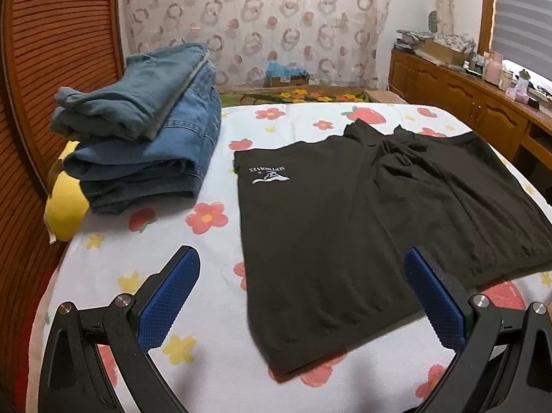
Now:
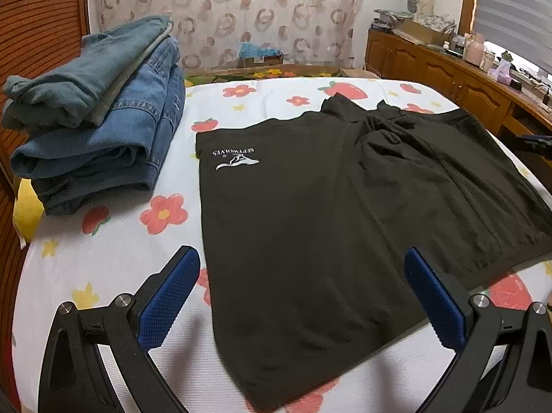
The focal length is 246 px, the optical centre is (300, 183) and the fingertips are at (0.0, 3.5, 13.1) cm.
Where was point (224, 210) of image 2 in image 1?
[259, 216]
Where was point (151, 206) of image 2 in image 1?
[196, 211]
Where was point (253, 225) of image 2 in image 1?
[283, 229]
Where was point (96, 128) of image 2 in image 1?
[150, 142]
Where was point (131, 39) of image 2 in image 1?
[178, 66]
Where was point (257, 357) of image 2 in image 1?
[282, 330]
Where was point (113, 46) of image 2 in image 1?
[160, 70]
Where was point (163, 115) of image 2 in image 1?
[205, 134]
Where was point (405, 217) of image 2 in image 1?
[410, 228]
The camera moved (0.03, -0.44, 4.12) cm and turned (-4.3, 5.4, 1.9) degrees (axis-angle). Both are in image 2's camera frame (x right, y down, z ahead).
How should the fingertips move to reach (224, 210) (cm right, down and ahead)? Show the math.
Match in image 1: (259, 216)
Lens distortion: too large to triangulate
Estimated depth: about 18.1 cm
Right of the camera: about -5.9 cm
Down from the camera: about 2.1 cm
Offset = (right, down, depth) - fingertips = (-5.9, 2.1, 18.1) - (0.0, 3.5, 13.1) = (-5.9, -1.4, 5.0) cm
Between the fingers? no
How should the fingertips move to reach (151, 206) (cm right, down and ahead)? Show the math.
Match in image 1: (196, 211)
Lens distortion: too large to triangulate
Estimated depth: about 18.0 cm
Right of the camera: about -12.6 cm
Down from the camera: about 2.0 cm
Offset = (right, down, depth) - fingertips = (-12.6, 2.0, 18.0) - (0.0, 3.5, 13.1) = (-12.6, -1.5, 4.9) cm
Between the fingers? no
